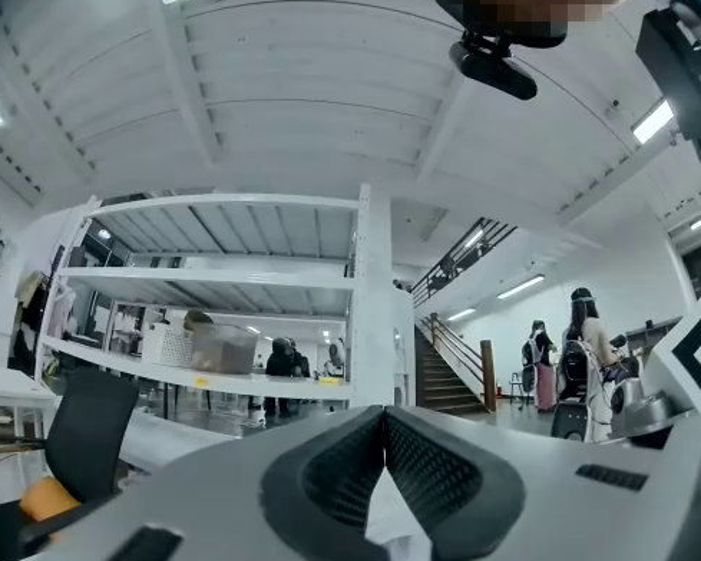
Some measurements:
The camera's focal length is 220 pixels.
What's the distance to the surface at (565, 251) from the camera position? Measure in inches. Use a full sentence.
The camera sees the surface at (565, 251) at a depth of 102.7 in.
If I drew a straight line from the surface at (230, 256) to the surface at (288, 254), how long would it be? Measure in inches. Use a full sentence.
The Euclidean distance from the surface at (230, 256) to the surface at (288, 254) measures 17.7 in.
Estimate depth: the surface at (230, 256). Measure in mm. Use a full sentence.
The camera sees the surface at (230, 256) at a depth of 1531 mm.
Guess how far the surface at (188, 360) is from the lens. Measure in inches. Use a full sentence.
Relative to the camera, the surface at (188, 360) sits at a depth of 37.6 in.
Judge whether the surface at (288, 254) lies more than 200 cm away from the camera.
No
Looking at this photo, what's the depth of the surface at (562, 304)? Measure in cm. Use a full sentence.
The z-distance from the camera to the surface at (562, 304) is 266.3 cm.
